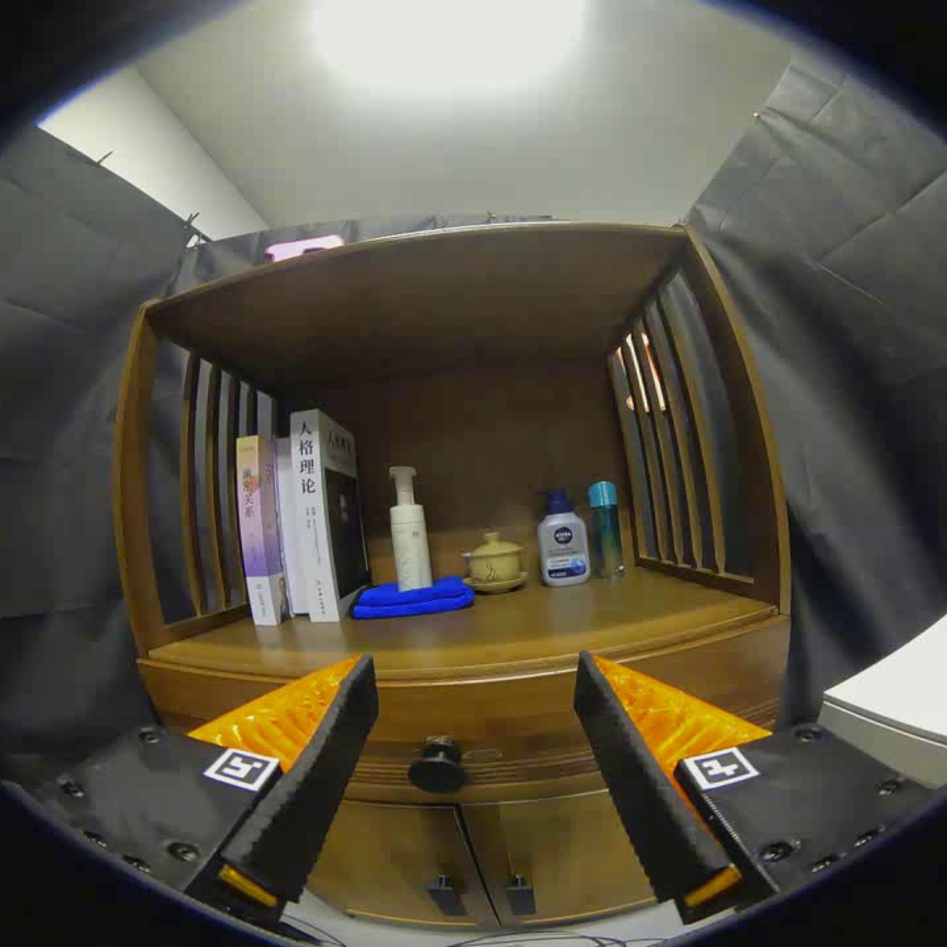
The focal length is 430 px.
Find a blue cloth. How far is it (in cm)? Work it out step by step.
Pixel: (384, 603)
Endpoints: (355, 604), (471, 591)
Size in the image = √((471 − 355)² + (604 − 591)²) = 117 px
Actual size ≈ 12.7 cm
Depth = focal length × actual size / size in the image = 430 × 12.7 / 117 = 46.7 cm
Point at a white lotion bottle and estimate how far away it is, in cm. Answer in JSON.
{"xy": [407, 521], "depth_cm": 51.7}
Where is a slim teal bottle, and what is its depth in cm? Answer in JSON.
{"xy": [607, 524], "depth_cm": 53.3}
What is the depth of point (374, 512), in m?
0.620
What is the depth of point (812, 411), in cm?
84.2
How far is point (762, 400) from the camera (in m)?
0.268
